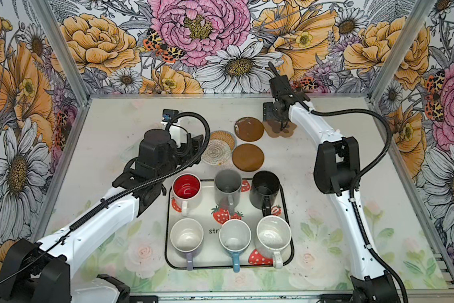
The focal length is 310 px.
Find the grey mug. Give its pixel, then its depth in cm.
(227, 187), 93.6 cm
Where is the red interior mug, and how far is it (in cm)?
(186, 186), 94.9 cm
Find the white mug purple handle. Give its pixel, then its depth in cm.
(187, 235), 86.6 cm
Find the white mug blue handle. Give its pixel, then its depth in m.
(234, 236), 0.862 m
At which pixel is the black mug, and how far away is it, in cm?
(264, 188), 94.8 cm
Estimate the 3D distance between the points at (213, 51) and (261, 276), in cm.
75.7
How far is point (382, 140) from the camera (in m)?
1.120
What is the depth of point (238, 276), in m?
0.810
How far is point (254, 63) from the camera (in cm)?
117.1
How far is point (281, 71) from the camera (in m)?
1.203
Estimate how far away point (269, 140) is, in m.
1.114
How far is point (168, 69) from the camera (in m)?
1.190
